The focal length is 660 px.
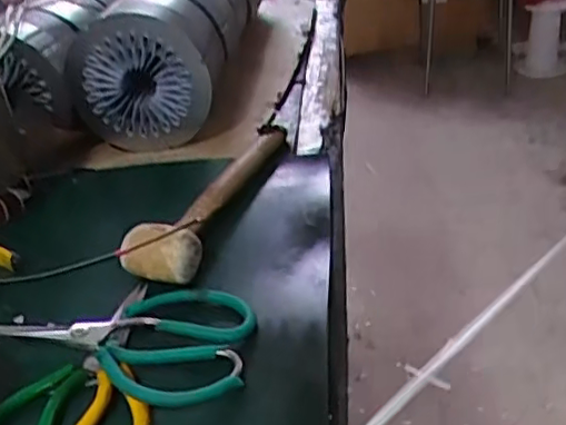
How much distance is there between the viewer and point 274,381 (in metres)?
0.44

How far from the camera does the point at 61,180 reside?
2.437 ft

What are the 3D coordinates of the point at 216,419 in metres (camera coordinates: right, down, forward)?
(-0.041, 0.129, 0.416)

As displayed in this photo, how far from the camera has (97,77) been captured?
2.386 feet

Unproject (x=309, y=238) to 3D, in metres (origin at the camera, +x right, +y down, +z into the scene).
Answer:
(0.023, 0.022, 0.568)

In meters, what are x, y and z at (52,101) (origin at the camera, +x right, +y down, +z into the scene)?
(-0.257, -0.124, 0.752)

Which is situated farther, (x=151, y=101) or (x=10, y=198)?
(x=151, y=101)

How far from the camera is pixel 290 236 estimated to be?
568 millimetres

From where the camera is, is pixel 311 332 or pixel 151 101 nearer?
pixel 311 332

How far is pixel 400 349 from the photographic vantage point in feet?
5.44

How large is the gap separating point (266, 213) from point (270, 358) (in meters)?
0.17

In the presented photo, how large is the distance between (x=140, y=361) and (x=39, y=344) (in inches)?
3.00

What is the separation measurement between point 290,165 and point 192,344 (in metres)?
0.27

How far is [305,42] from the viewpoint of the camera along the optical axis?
1.01 metres

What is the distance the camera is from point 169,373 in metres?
0.45

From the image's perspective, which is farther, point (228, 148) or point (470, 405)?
point (470, 405)

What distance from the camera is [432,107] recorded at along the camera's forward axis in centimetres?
238.4

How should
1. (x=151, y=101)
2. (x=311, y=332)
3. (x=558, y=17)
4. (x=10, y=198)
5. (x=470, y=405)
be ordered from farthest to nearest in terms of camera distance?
1. (x=558, y=17)
2. (x=470, y=405)
3. (x=151, y=101)
4. (x=10, y=198)
5. (x=311, y=332)

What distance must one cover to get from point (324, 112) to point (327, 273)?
33.7cm

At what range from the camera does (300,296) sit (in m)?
0.51

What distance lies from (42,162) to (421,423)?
3.147 ft

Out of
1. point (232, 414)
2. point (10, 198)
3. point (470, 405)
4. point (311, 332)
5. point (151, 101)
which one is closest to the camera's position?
point (232, 414)

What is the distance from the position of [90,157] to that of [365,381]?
0.96 metres
